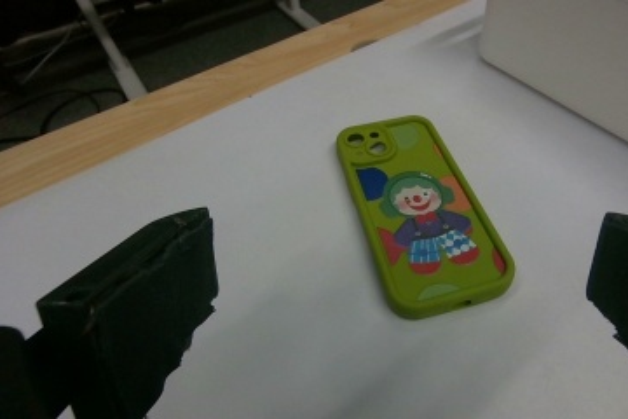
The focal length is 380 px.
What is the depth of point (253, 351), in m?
0.199
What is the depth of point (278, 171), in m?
0.276
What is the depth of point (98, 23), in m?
1.304
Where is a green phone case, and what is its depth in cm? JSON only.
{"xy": [442, 257], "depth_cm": 21.9}
